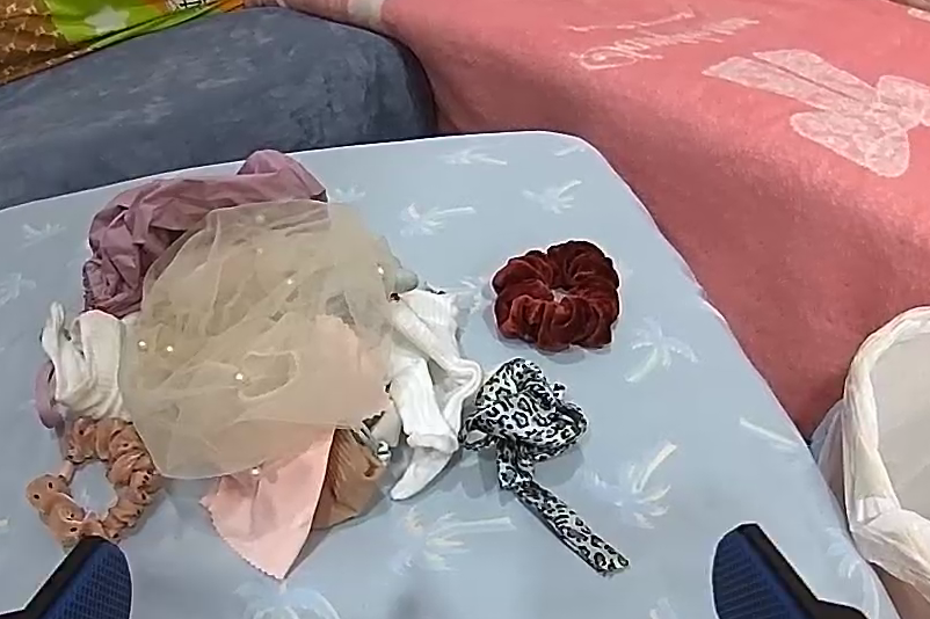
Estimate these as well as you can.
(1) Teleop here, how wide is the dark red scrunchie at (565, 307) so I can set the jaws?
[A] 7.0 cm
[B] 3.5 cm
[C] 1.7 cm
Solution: [A] 7.0 cm
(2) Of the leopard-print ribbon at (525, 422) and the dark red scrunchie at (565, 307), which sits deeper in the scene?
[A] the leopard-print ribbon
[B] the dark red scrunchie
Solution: [B] the dark red scrunchie
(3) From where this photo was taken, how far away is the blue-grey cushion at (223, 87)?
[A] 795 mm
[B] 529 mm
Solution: [A] 795 mm
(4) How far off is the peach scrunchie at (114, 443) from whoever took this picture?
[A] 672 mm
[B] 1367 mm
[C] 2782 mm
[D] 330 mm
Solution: [D] 330 mm
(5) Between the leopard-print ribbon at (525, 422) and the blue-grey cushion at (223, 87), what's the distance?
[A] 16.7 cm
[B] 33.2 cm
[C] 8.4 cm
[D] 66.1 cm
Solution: [D] 66.1 cm
